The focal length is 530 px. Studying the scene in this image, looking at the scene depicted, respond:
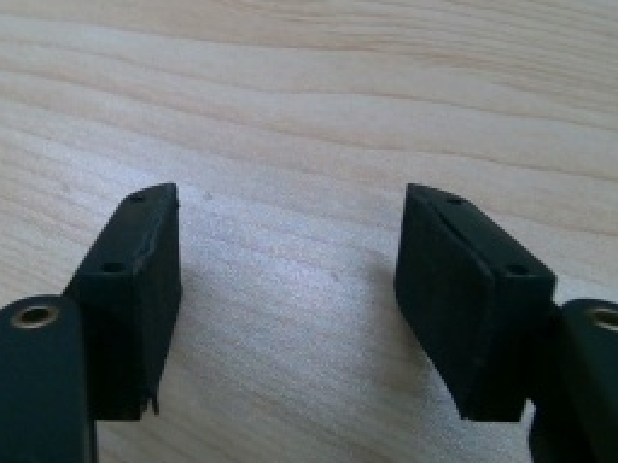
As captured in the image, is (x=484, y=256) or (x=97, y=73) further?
(x=97, y=73)

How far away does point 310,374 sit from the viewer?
101mm

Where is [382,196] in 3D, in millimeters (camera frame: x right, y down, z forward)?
(16, -8, 122)

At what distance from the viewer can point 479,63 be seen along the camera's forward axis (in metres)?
0.14

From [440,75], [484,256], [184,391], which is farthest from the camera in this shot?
[440,75]

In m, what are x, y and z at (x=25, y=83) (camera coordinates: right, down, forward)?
(-0.074, -0.039, 0.128)

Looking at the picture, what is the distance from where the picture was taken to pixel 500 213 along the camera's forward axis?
123mm

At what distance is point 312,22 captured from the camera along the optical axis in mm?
147

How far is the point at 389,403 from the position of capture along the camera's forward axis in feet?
0.33

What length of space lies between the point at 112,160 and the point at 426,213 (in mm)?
74

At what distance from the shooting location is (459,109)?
136 mm

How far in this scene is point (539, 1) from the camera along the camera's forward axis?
15.9cm

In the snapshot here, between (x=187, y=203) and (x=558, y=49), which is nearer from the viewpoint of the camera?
(x=187, y=203)

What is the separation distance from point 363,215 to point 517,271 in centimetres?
5.1

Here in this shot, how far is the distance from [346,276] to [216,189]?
0.115 ft

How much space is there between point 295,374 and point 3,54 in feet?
0.37

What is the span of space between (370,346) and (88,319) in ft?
0.19

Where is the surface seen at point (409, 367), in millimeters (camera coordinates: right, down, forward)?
(19, 26, 104)

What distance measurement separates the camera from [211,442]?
0.308 ft

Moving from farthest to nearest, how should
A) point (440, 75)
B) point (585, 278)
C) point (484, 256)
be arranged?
point (440, 75)
point (585, 278)
point (484, 256)

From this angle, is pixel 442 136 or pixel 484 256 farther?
pixel 442 136

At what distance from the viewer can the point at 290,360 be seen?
102 mm

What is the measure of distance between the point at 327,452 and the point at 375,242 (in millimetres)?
44
